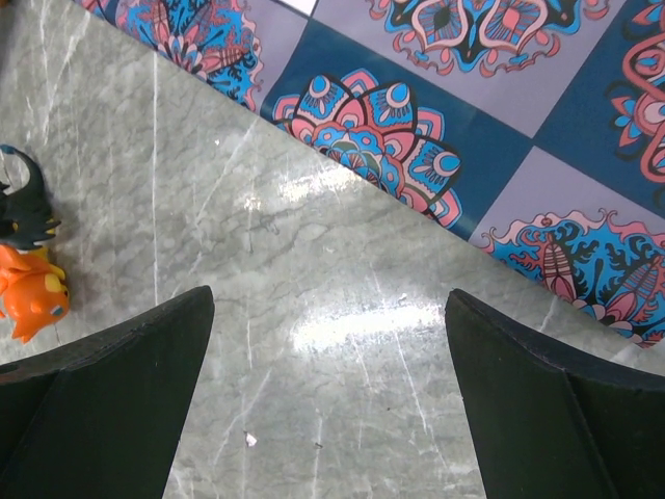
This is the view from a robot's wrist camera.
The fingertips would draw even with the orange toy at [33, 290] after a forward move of 7.4 cm.
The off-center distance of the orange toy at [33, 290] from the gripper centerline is 20.9 cm to the left.
